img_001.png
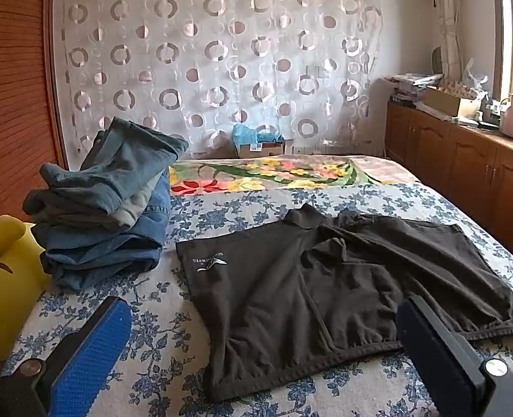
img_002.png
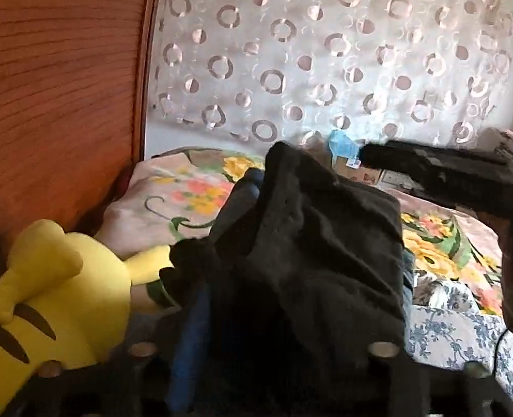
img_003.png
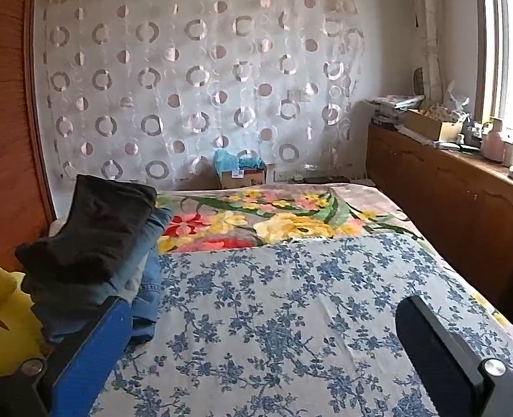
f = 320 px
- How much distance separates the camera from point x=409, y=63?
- Roughly 2.2 m.
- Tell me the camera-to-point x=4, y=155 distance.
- The depth is 0.8 m.
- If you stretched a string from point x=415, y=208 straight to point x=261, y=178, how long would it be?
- Around 1.1 m, point to point.
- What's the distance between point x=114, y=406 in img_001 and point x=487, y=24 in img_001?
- Roughly 2.6 m.
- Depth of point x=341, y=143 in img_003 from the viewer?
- 2.4 m or so.
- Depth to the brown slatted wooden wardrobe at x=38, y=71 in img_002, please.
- The brown slatted wooden wardrobe at x=38, y=71 in img_002 sits about 0.5 m away.
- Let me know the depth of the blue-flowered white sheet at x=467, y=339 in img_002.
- It's 0.3 m away.
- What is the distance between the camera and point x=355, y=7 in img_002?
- I'd say 1.6 m.
